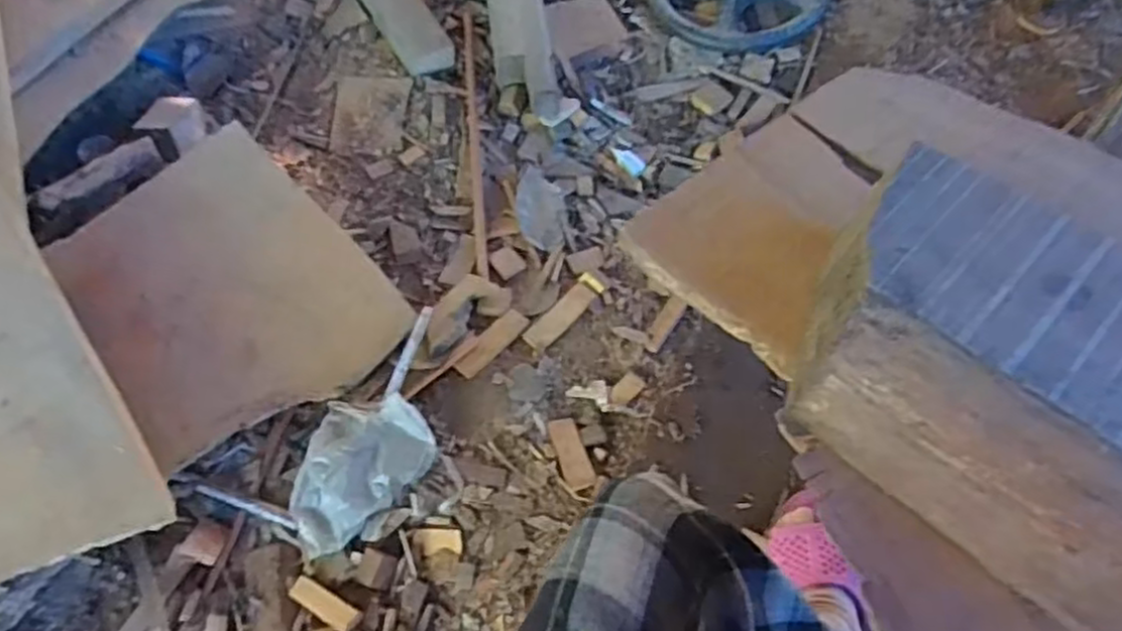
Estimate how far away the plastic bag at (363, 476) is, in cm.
109.9
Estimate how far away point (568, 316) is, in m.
1.25
